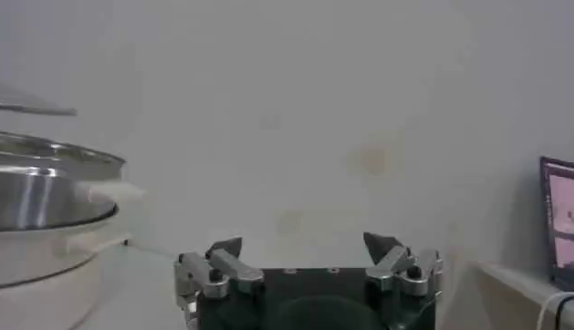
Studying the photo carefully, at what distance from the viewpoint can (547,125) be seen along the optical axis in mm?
625

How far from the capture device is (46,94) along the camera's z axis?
71.8 cm

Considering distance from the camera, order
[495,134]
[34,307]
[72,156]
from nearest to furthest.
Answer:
[34,307] → [72,156] → [495,134]

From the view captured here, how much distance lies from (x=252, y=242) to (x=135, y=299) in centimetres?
26.4

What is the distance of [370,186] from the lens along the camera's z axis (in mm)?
658

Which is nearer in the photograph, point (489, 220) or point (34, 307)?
point (34, 307)

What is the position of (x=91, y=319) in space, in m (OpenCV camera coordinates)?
(-0.273, 0.216, 0.411)

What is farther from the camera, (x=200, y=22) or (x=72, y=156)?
(x=200, y=22)

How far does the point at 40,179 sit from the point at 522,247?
2.794ft

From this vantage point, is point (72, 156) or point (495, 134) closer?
point (72, 156)

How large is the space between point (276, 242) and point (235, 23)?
0.507 metres

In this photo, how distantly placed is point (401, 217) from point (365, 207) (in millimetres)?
82

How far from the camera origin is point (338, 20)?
656 millimetres

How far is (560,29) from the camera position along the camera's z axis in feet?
2.026

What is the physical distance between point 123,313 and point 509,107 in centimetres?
82.6

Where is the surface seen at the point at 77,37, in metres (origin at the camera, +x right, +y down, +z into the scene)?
(-0.500, -0.303, 0.713)

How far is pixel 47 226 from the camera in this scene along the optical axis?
31.1 cm

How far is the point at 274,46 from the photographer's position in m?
0.671

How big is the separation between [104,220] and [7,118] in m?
0.596

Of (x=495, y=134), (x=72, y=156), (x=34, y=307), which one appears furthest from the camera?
(x=495, y=134)

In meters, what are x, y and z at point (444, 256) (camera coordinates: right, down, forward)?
(0.351, 0.204, 0.649)

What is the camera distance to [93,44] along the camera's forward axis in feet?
2.328

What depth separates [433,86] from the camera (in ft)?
2.109
